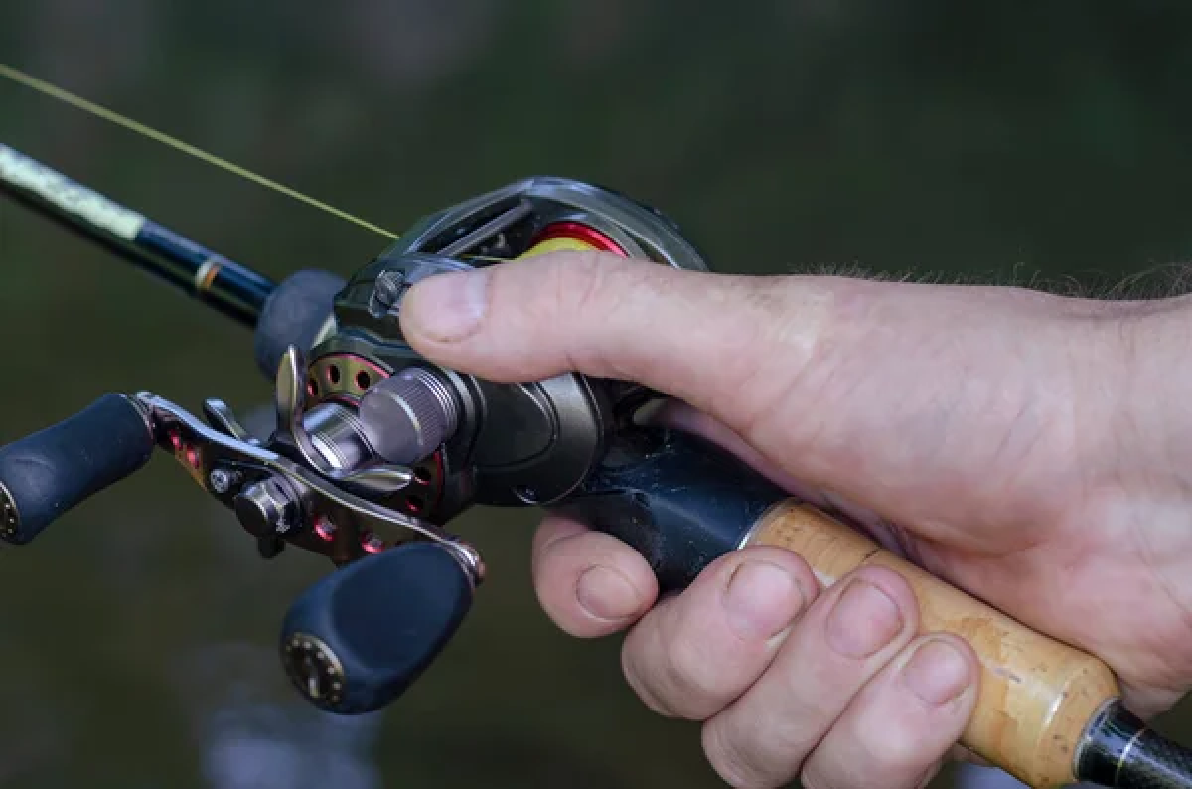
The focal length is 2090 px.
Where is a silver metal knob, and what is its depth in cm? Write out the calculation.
Location: (408, 416)
Endpoints: (368, 442), (449, 390)
Size in pixels = sqrt((449 - 368)**2 + (442 - 390)**2) = 96 px
Real size ~ 1.8 cm
Depth = focal length * real size / size in pixels = 2090 * 1.8 / 96 = 39.2 cm
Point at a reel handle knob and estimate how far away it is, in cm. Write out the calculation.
Location: (374, 627)
Endpoints: (295, 686), (459, 563)
Size in pixels = sqrt((459 - 295)**2 + (686 - 563)**2) = 205 px
Real size ~ 3.4 cm
Depth = focal length * real size / size in pixels = 2090 * 3.4 / 205 = 34.7 cm
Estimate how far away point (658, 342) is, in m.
0.389
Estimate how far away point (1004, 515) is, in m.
0.411
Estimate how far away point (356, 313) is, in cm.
40.2
